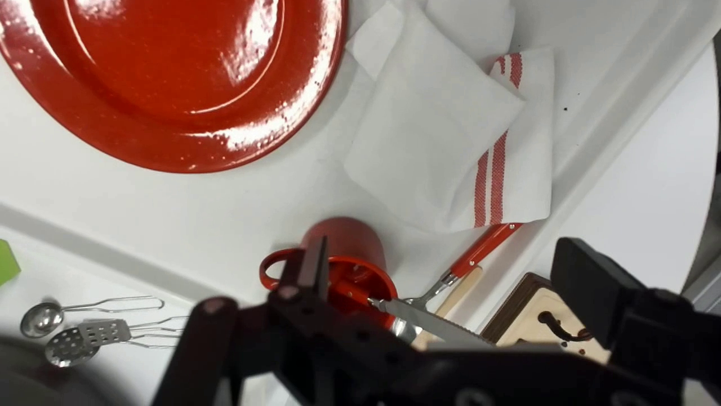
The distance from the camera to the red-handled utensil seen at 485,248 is 38cm.
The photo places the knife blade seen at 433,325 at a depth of 29cm.
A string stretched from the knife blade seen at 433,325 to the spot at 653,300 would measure 19cm.
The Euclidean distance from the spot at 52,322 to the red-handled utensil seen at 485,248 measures 43cm.
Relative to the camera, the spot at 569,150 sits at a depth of 35cm.
